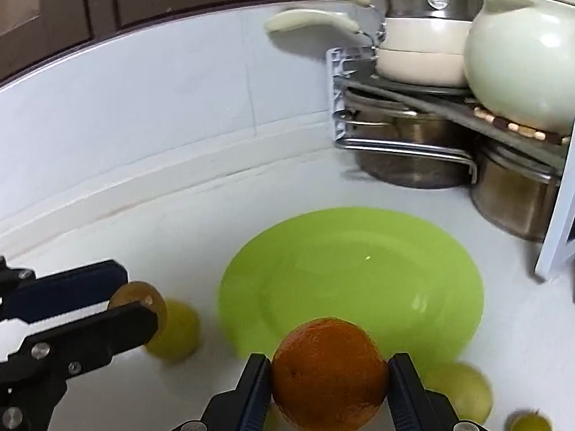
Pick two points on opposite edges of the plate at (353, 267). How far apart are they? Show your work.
True size ≈ 22.0 cm
Opposite edges: (223, 274), (484, 300)
Size in pixels = sqrt((484 - 223)^2 + (300 - 274)^2) = 262 px
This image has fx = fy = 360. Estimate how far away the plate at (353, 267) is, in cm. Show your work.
Distance from the camera = focal length * true size / size in pixels = 360 * 22.0 / 262 = 30.2 cm
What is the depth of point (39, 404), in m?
0.071
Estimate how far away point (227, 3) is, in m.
0.424
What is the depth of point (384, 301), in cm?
29.0
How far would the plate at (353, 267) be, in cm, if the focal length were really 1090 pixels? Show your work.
Distance from the camera = focal length * true size / size in pixels = 1090 * 22.0 / 262 = 91.5 cm
